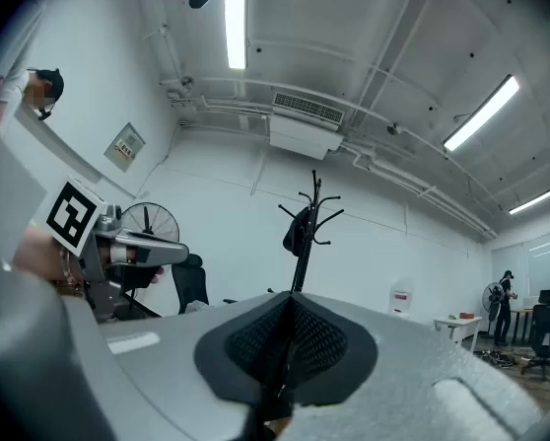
Range to the surface at (x=310, y=147)? I need it in meters.
1.86 m.
Distance of the surface at (x=310, y=147) relative to the surface at (x=293, y=225)? I need it in meters.
1.53 m.
How distant is the surface at (x=387, y=133) from the surface at (x=345, y=221)? I need it in meters.
1.59 m.
what is distance of the surface at (x=237, y=252) to the camera
I need it in meters.
1.77 m.
The surface at (x=293, y=225) or the surface at (x=289, y=129): which one is farther away from the camera?
The surface at (x=289, y=129).
What distance separates the surface at (x=387, y=133) from the camera? I need it in meters.
1.75 m.
How far does the surface at (x=345, y=221) lie from the point of view of this shot? I need it in meters.
1.91 m.
Based on this photo, what's the distance between the surface at (x=206, y=211) and the surface at (x=289, y=129)? I need it in meters.
1.49 m.
